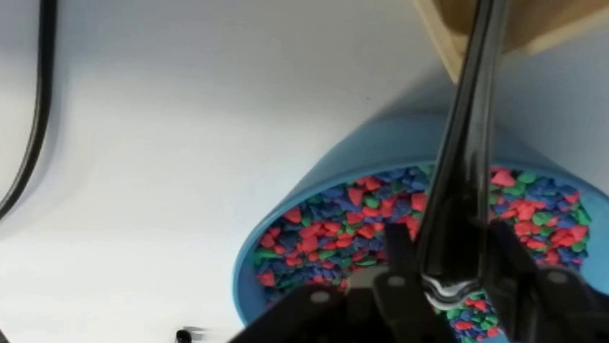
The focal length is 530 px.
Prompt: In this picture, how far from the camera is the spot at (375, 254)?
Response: The spot at (375, 254) sits about 25.7 centimetres away.

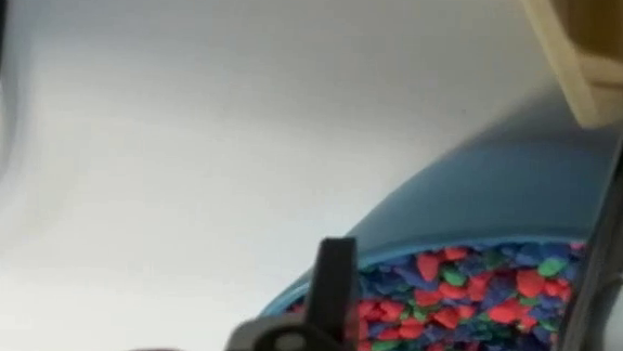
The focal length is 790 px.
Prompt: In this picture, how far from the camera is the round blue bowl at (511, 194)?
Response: The round blue bowl at (511, 194) sits about 18.1 centimetres away.

